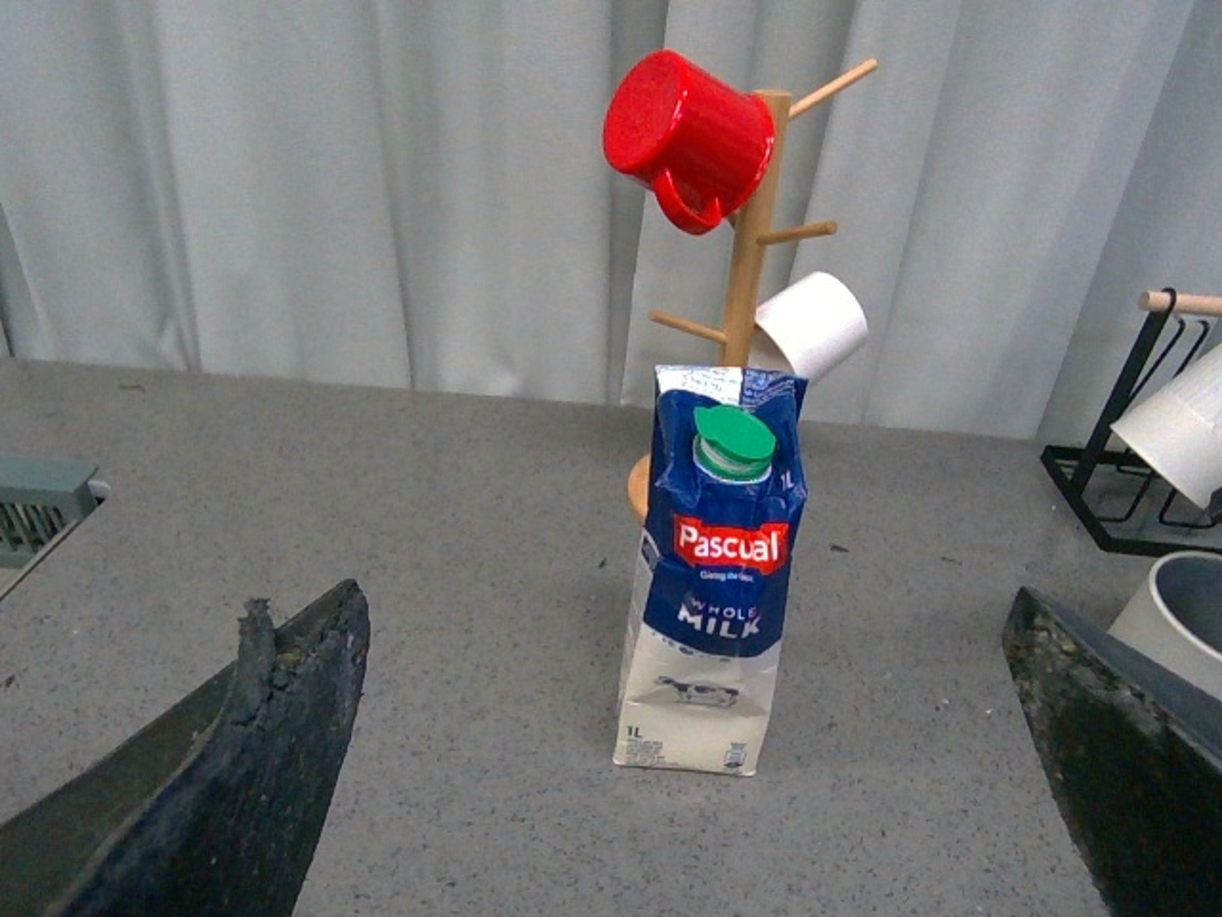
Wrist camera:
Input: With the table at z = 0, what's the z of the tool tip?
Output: 10.9 inches
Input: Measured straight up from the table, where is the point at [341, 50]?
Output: 11.0 inches
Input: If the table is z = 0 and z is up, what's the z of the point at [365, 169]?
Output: 7.7 inches
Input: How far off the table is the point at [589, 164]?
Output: 8.4 inches
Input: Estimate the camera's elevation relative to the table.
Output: 13.7 inches
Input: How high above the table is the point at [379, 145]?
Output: 8.4 inches
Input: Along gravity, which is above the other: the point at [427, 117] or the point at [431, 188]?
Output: the point at [427, 117]
